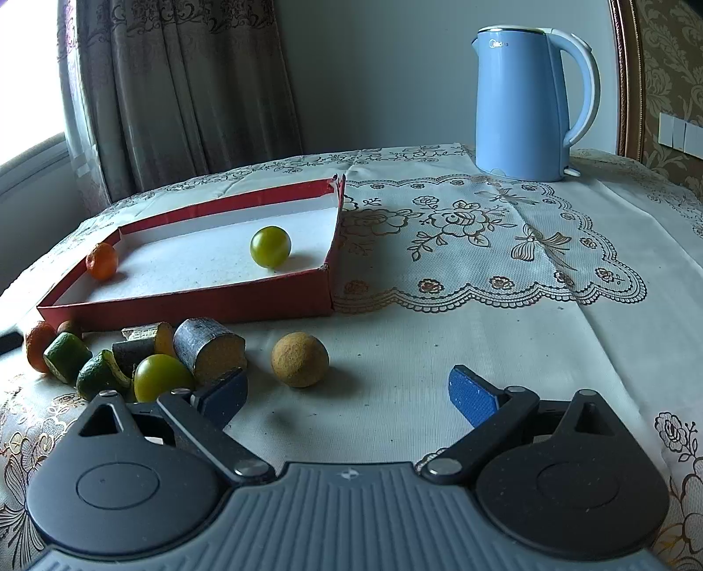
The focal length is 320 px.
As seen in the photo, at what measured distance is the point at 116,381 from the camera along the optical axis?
161 mm

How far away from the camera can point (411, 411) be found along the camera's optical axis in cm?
14.7

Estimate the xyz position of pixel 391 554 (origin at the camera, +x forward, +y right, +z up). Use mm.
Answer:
(36, 6, -38)

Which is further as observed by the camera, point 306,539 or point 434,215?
point 434,215

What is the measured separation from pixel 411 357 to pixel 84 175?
3.504 ft

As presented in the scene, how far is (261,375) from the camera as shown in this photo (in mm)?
179

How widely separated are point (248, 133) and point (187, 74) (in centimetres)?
39.2

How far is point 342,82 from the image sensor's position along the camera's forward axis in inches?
42.25

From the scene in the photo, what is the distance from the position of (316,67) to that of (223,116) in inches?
17.02

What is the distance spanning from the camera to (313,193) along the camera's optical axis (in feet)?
1.159

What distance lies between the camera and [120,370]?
0.166m

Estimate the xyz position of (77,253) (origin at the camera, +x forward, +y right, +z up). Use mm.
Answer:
(439, -487, 71)

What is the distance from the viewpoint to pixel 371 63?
98.1 centimetres

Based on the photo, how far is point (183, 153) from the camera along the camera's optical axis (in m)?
0.892

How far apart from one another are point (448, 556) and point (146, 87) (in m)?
1.124

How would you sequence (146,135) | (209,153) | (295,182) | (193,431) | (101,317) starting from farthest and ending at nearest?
(209,153)
(146,135)
(295,182)
(101,317)
(193,431)

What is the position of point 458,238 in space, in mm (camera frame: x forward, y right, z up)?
(277, 97, 48)

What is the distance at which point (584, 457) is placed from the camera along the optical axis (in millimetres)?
49

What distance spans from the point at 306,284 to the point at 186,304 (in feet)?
0.281

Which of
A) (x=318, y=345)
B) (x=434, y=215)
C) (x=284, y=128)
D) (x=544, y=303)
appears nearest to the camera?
(x=318, y=345)

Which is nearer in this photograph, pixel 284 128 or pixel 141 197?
pixel 141 197

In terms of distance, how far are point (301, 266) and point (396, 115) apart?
1030 millimetres

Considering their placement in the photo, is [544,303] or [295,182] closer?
[544,303]
